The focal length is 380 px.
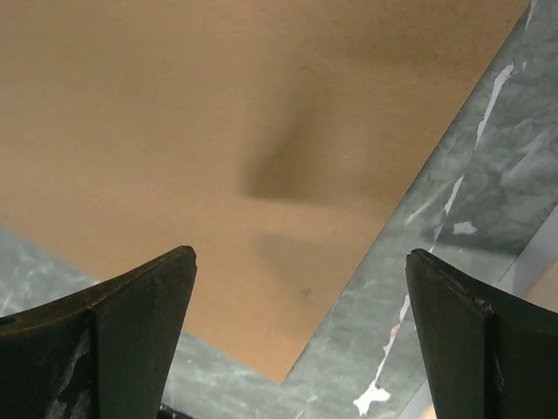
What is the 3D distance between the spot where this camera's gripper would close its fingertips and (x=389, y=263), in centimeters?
4.5

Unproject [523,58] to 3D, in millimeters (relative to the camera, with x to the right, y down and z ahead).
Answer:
(75, -47, 109)

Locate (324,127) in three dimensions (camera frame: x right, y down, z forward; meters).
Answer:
(0.018, -0.032, 0.147)

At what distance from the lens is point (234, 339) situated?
0.798 feet

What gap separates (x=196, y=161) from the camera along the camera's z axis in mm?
182

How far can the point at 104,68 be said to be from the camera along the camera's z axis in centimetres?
17.5

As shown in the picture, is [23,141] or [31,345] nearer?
[31,345]

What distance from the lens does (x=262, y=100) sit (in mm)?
152

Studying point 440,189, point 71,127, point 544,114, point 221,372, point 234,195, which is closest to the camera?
point 544,114

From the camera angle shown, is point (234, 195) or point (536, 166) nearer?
point (536, 166)

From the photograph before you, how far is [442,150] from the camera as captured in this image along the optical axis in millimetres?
133

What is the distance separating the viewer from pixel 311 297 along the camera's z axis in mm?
197

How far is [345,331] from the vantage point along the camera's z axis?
200 mm

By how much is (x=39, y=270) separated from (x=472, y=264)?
0.293 m

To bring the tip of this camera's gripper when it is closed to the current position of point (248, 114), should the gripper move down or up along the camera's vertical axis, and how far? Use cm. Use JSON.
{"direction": "up", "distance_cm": 5.7}

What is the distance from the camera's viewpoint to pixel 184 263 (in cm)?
14.1

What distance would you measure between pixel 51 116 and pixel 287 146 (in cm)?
13.1

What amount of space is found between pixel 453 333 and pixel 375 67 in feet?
0.293

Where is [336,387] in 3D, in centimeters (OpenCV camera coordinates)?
(3.5, 10.9, 22.9)

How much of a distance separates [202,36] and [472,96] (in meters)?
0.102

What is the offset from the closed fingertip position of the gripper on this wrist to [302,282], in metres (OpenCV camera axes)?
(0.004, 0.019, 0.045)

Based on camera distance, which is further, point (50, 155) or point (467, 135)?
point (50, 155)

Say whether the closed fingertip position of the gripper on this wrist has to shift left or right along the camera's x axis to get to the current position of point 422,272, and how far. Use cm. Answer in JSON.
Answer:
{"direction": "right", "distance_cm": 4.0}

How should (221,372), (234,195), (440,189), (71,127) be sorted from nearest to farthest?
(440,189), (234,195), (71,127), (221,372)

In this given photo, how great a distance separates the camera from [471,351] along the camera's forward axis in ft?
0.278

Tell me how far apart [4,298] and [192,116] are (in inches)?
11.16

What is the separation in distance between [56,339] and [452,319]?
9.1 cm
